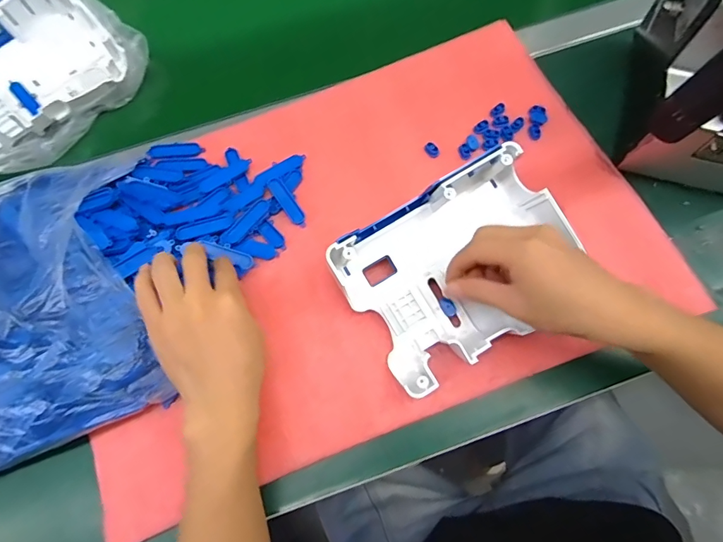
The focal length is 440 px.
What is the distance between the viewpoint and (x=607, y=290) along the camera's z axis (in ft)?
0.97

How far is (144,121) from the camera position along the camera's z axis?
59.4 cm

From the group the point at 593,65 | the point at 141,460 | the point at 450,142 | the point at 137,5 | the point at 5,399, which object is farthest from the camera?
the point at 137,5

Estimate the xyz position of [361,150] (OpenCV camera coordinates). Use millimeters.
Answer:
(-1, -122, 446)

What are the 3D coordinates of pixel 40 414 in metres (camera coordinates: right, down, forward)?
(-0.239, 0.107, 0.320)

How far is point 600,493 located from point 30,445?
579 mm

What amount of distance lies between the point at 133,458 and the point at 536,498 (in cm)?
43.5

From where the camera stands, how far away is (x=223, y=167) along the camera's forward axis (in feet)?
1.45

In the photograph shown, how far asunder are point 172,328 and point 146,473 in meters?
0.14

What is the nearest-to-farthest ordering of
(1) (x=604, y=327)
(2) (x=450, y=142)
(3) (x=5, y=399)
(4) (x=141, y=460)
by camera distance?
(1) (x=604, y=327) < (3) (x=5, y=399) < (4) (x=141, y=460) < (2) (x=450, y=142)

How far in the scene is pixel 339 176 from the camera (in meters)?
0.44

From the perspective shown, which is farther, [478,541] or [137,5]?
[137,5]

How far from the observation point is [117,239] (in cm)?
39.2

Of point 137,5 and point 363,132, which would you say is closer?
point 363,132

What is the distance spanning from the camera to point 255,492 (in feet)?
1.07

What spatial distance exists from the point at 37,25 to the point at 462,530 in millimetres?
755

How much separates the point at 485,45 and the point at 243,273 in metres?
0.36

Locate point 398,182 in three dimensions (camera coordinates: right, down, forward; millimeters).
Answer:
(36, -87, 434)

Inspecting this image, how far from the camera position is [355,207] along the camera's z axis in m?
0.43

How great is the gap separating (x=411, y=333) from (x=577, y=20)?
518 mm

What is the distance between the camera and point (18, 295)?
0.34 m

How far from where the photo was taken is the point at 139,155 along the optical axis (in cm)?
44.4
